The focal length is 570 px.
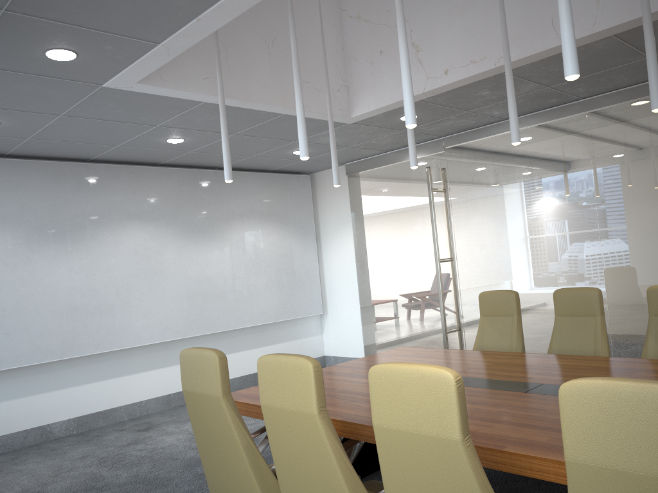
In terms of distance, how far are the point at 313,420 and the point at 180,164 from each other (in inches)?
252

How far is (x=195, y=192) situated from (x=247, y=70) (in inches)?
129

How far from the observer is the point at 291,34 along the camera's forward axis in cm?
426

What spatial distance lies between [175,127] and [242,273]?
126 inches

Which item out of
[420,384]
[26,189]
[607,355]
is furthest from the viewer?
[26,189]

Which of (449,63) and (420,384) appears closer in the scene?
(420,384)

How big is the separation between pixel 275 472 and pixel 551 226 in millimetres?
5167

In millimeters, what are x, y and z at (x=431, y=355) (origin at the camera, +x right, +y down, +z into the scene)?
(957, 1017, 5320)

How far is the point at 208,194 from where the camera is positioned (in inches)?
341

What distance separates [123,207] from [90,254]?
2.59 ft

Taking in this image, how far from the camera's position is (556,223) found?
23.3 feet

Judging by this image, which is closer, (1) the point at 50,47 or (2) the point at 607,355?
(1) the point at 50,47

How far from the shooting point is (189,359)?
342 centimetres

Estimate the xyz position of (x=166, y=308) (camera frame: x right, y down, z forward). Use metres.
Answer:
(-2.29, 0.87, 8.01)

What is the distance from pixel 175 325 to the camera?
8091 millimetres

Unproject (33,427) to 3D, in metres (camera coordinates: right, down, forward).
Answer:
(-3.58, 2.19, 6.89)

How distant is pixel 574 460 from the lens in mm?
1770

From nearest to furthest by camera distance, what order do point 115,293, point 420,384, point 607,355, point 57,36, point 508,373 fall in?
point 420,384 < point 57,36 < point 508,373 < point 607,355 < point 115,293

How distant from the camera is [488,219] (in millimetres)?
7780

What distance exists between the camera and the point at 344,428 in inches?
133

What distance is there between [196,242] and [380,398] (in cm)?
651

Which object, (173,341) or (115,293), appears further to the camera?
(173,341)

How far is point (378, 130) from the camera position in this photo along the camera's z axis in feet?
24.3
